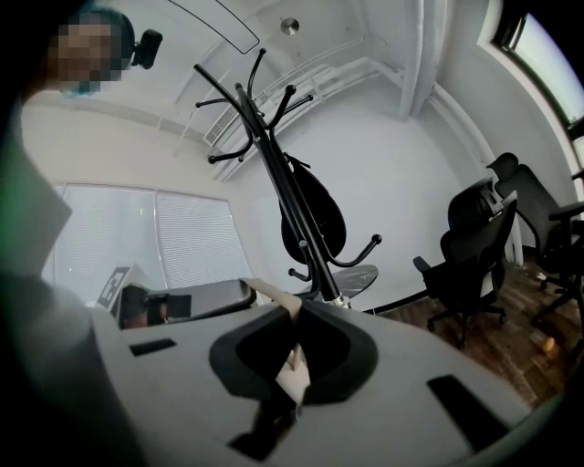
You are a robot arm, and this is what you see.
What is the depth value of point (266, 174), in feet?
Measured from the camera, point (266, 174) is 6.9ft away.
Am I right that point (178, 305) is closer to the camera than point (183, 257), or not? Reply YES or NO.
YES
What's the z-distance of point (224, 231) from the camera, in feet?
Point (224, 231) has a depth from the camera of 6.2ft.
Check whether the distance from the camera to point (413, 256) exceeds 2ft. Reply YES or NO.
YES
Quick check: how far is point (178, 305) from point (186, 181), in feet?
The 3D distance between point (178, 305) and point (186, 181) comes to 7.5ft.
What distance separates point (186, 181) from the camera, in feet?
Seen from the camera, point (186, 181) lies at a depth of 5.3ft.
Point (245, 142) is how far from the camera, in feet?
Relative to the camera, point (245, 142) sits at a depth of 5.5ft.
